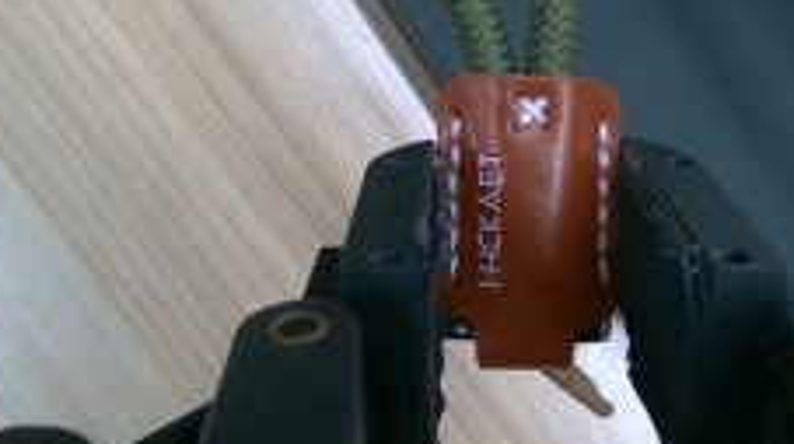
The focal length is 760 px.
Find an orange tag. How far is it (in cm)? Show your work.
Pixel: (529, 127)
Opposite edges: (529, 75), (529, 365)
Apparent span = 365 − 75 = 290 px
Actual span ≈ 3.6 cm
Depth = focal length × actual span ÷ apparent span = 760 × 3.6 ÷ 290 = 9.4 cm
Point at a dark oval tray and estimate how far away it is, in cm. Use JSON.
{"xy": [778, 47], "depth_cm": 27.0}
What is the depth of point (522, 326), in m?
0.10
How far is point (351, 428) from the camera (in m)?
0.06
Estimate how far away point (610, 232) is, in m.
0.10
